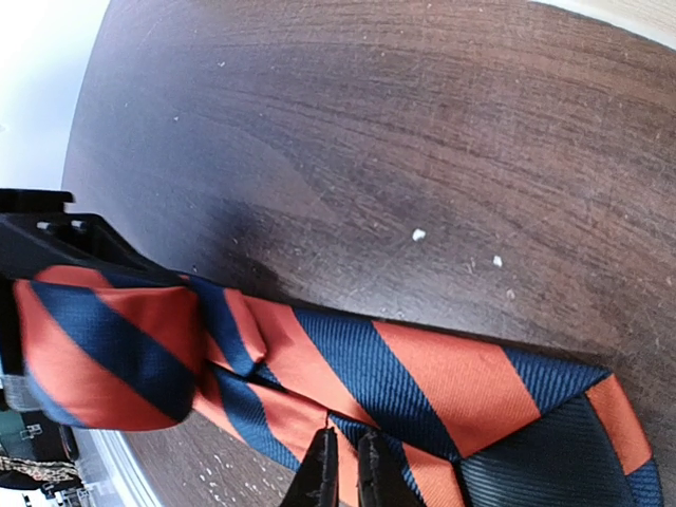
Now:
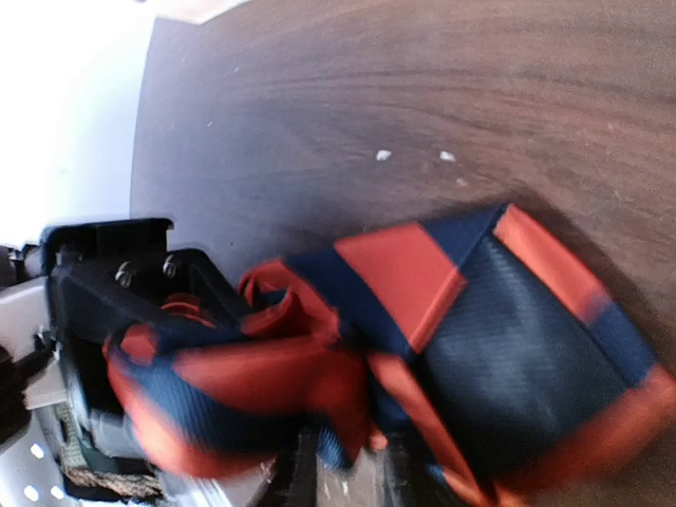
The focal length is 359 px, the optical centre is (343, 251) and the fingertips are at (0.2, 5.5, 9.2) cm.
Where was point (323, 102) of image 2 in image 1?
[345, 146]
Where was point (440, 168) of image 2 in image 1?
[489, 272]
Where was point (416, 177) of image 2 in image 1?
[458, 273]
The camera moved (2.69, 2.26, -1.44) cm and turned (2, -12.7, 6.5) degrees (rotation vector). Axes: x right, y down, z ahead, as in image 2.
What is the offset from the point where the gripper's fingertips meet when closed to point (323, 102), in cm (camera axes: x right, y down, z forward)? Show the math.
Same point in image 1: (345, 146)
Lens distortion: small
Without the rotation = (345, 146) rotated by (-2, 12.7, -6.5) degrees = (414, 153)
Shift in x = 414 − 323 = 91 px
Pixels from centre = 414 − 343 = 71 px
Depth = (focal length × move right − pixels from centre × move ahead) ÷ shift = (359 × 2.69 − 71 × (-1.44)) ÷ 91 = (965.71 − (-102.24)) ÷ 91 = 1067.95 ÷ 91 = 11.7 cm
Right of the camera ≈ -0.7 cm
Down from the camera ≈ -5.2 cm
Offset = (right, down, depth) − fingertips = (-0.7, -5.2, 11.7) − (0.2, 5.5, 9.2) = (-0.9, -10.7, 2.5) cm
Would the fingertips close on that exact spot? no
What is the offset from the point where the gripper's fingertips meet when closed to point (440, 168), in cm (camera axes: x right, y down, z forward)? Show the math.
Same point in image 1: (489, 272)
Lens distortion: small
Without the rotation = (489, 272) rotated by (-2, 12.7, -6.5) degrees = (596, 264)
Shift in x = 596 − 440 = 156 px
Pixels from centre = 596 − 343 = 253 px
Depth = (focal length × move right − pixels from centre × move ahead) ÷ shift = (359 × 2.69 − 253 × (-1.44)) ÷ 156 = (965.71 − (-364.32)) ÷ 156 = 1330.03 ÷ 156 = 8.5 cm
Right of the camera ≈ 2.4 cm
Down from the camera ≈ -2.1 cm
Offset = (right, down, depth) − fingertips = (2.4, -2.1, 8.5) − (0.2, 5.5, 9.2) = (2.2, -7.6, -0.7) cm
Would the fingertips close on that exact spot? no
